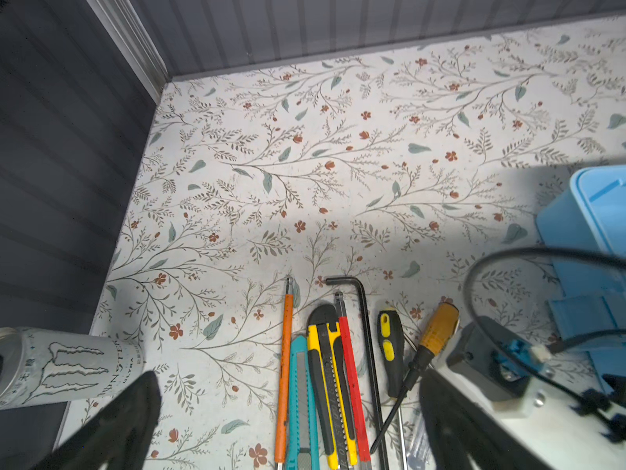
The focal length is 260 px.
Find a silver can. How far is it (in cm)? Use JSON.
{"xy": [26, 366], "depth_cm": 20.1}
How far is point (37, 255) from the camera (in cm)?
34.0
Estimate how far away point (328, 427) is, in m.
0.260
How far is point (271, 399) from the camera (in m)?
0.295
